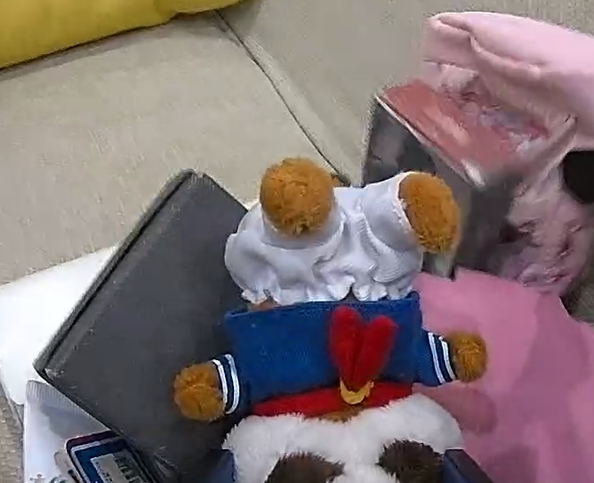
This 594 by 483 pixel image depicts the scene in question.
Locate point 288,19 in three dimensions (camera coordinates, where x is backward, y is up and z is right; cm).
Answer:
(-35.2, 12.4, -0.6)

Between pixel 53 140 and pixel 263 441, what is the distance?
0.746ft

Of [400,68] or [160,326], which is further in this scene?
[400,68]

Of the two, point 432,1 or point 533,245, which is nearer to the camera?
point 533,245

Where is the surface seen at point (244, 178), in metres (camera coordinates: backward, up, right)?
(-0.305, 0.029, -0.024)

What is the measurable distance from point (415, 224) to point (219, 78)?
0.238 metres

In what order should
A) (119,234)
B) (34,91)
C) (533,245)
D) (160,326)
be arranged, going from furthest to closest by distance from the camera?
(34,91)
(119,234)
(533,245)
(160,326)

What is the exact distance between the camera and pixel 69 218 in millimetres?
275

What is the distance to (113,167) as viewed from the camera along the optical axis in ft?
0.981

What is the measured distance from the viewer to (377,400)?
13.9 cm

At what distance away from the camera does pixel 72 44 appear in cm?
34.9

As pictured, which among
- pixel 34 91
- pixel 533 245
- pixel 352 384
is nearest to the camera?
pixel 352 384

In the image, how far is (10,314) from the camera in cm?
19.8

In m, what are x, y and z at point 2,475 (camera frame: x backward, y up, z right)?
(-0.197, -0.076, -0.102)

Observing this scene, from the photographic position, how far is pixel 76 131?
313mm

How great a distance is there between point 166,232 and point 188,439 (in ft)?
0.177

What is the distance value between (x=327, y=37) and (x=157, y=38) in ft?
0.352

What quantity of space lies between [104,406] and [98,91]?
22.4cm

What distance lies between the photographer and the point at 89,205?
0.282m

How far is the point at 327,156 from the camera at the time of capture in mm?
330

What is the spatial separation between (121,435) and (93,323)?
2.9cm

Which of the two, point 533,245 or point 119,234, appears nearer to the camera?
point 533,245

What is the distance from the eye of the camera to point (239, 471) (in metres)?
0.130
